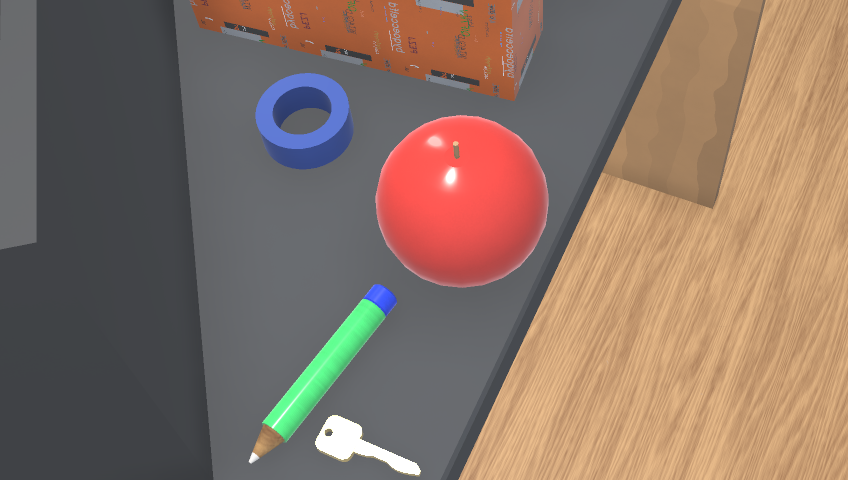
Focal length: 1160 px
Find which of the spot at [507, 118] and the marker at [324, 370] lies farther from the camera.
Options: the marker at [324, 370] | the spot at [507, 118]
the spot at [507, 118]
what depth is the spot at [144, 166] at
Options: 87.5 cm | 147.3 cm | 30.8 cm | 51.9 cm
51.9 cm
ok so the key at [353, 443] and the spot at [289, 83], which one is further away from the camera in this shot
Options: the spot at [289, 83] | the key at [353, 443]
the spot at [289, 83]
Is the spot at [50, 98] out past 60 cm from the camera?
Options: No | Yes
No
